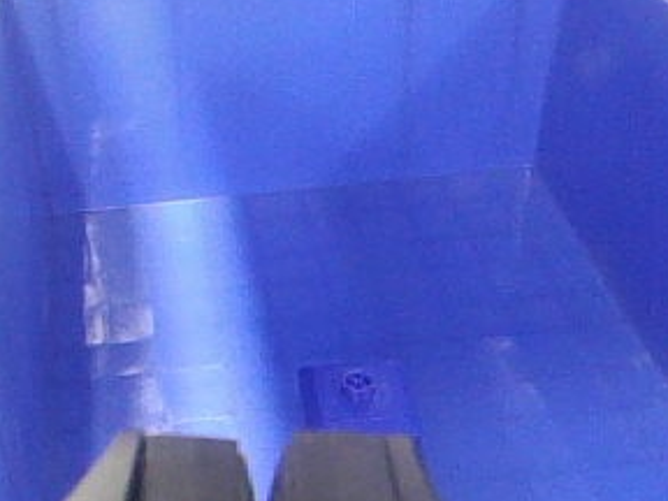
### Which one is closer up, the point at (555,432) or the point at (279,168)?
The point at (555,432)

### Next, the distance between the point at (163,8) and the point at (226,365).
0.201 meters

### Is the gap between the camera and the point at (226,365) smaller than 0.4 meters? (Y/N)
N

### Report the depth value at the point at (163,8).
0.630 meters

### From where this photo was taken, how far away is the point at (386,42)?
0.669 meters

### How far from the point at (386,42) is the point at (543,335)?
0.190 meters

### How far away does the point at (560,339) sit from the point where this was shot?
0.608 meters

